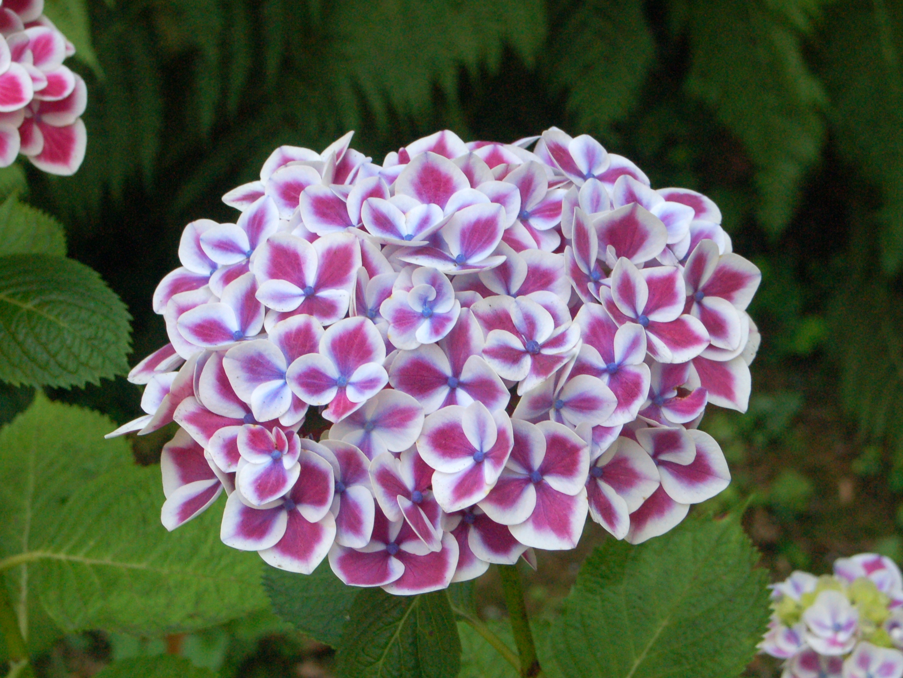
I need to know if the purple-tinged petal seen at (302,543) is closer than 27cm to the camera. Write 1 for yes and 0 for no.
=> 0
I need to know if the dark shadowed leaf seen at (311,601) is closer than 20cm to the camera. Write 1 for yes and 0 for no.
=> 0
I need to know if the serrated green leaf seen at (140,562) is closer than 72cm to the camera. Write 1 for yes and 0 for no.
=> 1
